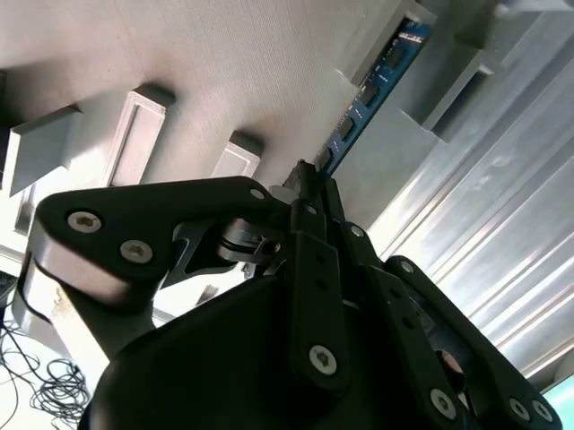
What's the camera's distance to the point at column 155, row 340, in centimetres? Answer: 6.3 centimetres
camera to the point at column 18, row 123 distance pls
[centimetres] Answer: 17.4 centimetres
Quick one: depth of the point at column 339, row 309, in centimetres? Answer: 8.2 centimetres
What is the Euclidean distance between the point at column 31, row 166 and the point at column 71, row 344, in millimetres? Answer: 116 millimetres
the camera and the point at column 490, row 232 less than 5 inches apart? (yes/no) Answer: no
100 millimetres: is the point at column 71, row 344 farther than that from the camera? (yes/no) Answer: no
